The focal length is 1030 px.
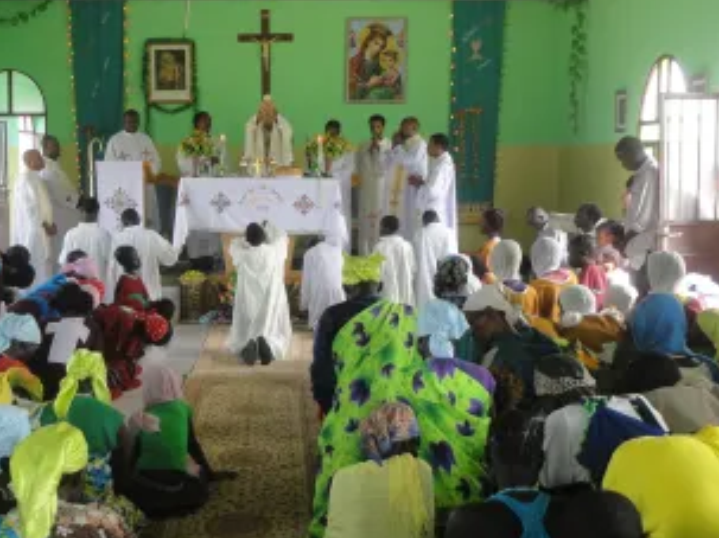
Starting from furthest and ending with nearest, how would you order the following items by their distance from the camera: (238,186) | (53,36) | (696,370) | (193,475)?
(53,36) → (238,186) → (193,475) → (696,370)

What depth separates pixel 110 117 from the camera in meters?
13.9

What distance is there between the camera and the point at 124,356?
5120 millimetres

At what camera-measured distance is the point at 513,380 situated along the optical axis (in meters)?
3.99

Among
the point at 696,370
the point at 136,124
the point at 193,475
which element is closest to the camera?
the point at 696,370

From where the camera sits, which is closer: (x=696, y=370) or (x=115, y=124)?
(x=696, y=370)

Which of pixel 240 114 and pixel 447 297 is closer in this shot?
pixel 447 297

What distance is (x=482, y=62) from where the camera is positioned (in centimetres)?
1440

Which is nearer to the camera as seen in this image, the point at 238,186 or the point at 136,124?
the point at 238,186

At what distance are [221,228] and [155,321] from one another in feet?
13.8

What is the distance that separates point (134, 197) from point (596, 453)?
7556 millimetres

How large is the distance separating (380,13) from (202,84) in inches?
103

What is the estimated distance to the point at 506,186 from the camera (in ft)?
48.0

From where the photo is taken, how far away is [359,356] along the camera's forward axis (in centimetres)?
400

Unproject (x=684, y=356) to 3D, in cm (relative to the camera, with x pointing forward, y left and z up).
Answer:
(401, -121, -33)

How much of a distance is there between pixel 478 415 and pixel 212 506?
62.3 inches

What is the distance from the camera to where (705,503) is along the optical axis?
2388mm

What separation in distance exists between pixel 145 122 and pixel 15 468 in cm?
1206

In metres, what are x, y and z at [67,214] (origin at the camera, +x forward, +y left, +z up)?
(11.35, 3.28, 0.61)

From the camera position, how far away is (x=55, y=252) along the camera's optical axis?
36.0 feet

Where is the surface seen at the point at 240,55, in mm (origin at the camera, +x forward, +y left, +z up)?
(14077, 1639, 2935)

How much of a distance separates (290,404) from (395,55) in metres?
8.55

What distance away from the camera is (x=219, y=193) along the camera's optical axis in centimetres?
940
